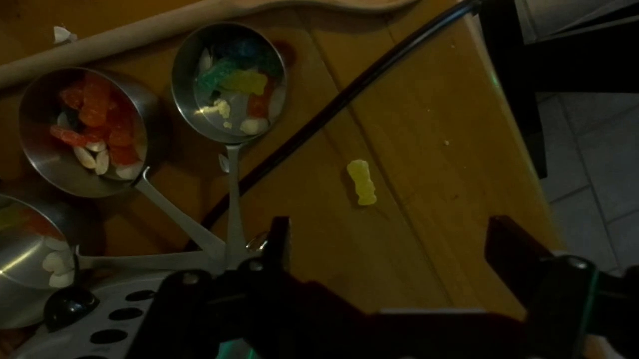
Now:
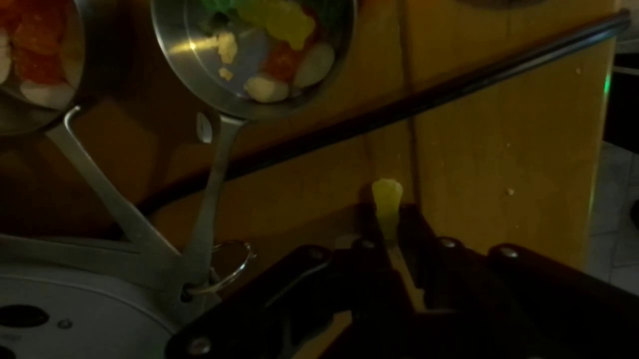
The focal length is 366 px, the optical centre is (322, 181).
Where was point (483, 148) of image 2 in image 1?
[412, 118]
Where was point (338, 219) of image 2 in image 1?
[332, 200]
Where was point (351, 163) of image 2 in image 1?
[326, 157]
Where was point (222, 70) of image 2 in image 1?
[225, 123]
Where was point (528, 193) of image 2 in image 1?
[461, 140]
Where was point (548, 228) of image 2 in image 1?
[490, 161]
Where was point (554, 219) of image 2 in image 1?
[491, 153]
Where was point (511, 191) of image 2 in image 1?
[447, 142]
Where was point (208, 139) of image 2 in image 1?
[228, 169]
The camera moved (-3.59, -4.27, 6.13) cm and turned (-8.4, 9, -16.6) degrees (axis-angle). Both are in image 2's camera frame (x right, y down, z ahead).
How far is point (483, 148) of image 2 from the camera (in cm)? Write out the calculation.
Same point in image 1: (412, 118)
Lens distortion: small
Without the rotation = (412, 118) rotated by (8.4, -9, 16.6) degrees = (377, 85)
Shift in x = 377 − 483 = -106 px
Pixels from centre = 377 − 322 = 55 px
Depth = (focal length × move right − pixels from centre × move ahead) ÷ shift = (366 × (-3.59) − 55 × 6.13) ÷ (-106) = (-1313.94 − 337.15) ÷ (-106) = -1651.09 ÷ (-106) = 15.6 cm
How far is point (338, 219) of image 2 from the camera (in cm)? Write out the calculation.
Same point in image 1: (332, 200)
Lens distortion: small
Without the rotation = (332, 200) rotated by (8.4, -9, 16.6) degrees = (277, 141)
Shift in y = 141 − 219 = -78 px
Pixels from centre = 141 − 181 = -40 px
Depth = (focal length × move down − pixels from centre × move ahead) ÷ shift = (366 × (-4.27) − (-40) × 6.13) ÷ (-78) = (-1562.82 − (-245.2)) ÷ (-78) = -1317.62 ÷ (-78) = 16.9 cm
